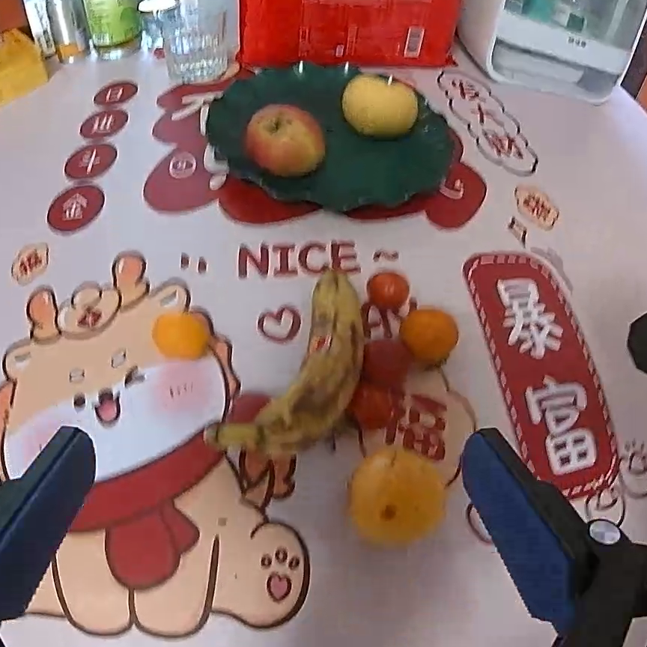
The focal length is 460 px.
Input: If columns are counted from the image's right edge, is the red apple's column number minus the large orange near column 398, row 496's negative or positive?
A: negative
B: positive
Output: B
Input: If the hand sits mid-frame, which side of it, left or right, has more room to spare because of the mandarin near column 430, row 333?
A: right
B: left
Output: B
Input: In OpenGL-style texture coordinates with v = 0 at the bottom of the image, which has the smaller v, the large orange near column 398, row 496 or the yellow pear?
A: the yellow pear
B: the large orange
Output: B
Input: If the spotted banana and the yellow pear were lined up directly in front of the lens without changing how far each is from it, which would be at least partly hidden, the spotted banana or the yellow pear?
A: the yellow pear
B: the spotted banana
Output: A
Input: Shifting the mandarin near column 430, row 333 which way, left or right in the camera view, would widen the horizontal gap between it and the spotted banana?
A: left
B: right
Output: B
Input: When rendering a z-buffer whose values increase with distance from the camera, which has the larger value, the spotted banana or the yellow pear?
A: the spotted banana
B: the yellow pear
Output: B
